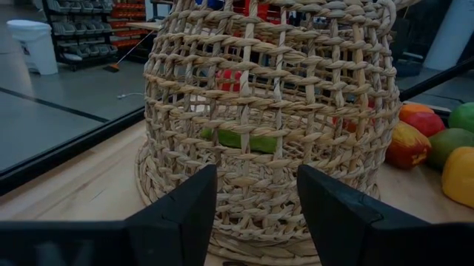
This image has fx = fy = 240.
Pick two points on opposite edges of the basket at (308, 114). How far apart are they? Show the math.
True size ≈ 25.8 cm
Opposite edges: (147, 132), (391, 132)
Size in pixels = 391 - 147 = 244 px
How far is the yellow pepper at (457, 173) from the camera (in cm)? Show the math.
True size ≈ 8.3 cm
Opposite edges: (457, 148), (457, 202)
Size in pixels = 202 - 148 = 54 px
Distance = focal length × true size / size in pixels = 240 × 8.3 / 54 = 36.9 cm
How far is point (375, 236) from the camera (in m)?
0.06
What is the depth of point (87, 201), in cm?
29.1
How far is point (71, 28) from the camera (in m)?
3.54
